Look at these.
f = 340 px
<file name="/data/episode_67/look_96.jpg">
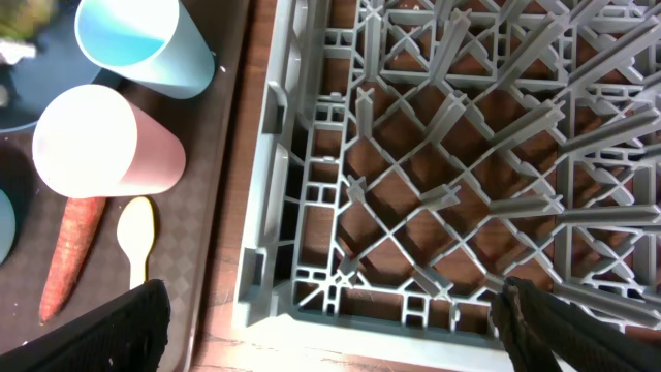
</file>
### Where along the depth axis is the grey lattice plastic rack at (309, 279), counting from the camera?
That's 26.4 centimetres.

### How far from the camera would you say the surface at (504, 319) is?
It's about 9.3 centimetres away.

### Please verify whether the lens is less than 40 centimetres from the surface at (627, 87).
yes

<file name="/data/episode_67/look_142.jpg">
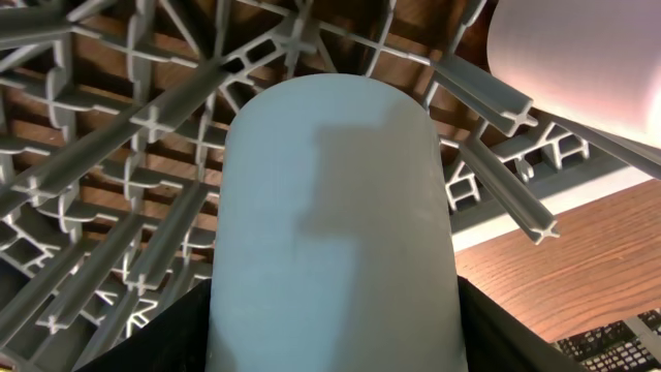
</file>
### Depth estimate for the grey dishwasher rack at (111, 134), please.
The depth is 15.1 centimetres.

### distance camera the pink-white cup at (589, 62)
Its depth is about 11.3 centimetres.

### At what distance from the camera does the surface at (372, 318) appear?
The surface at (372, 318) sits about 6.5 centimetres away.

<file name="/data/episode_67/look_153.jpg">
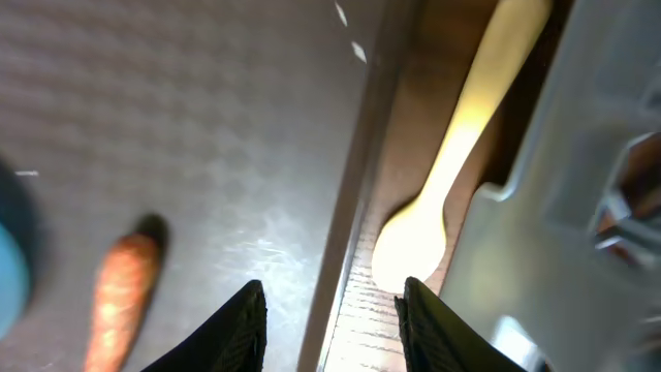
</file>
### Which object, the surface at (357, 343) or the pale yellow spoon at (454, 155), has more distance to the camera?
The more distant is the surface at (357, 343).

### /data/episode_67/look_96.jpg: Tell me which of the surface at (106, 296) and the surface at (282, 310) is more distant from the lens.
I'd go with the surface at (106, 296).

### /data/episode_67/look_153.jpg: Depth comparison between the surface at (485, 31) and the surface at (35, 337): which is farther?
It would be the surface at (35, 337).

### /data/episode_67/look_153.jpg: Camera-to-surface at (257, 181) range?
Around 18.1 centimetres.

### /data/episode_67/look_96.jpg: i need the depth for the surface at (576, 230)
The surface at (576, 230) sits about 25.3 centimetres away.

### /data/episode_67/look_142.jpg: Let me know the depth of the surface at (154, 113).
Somewhere near 10.5 centimetres.

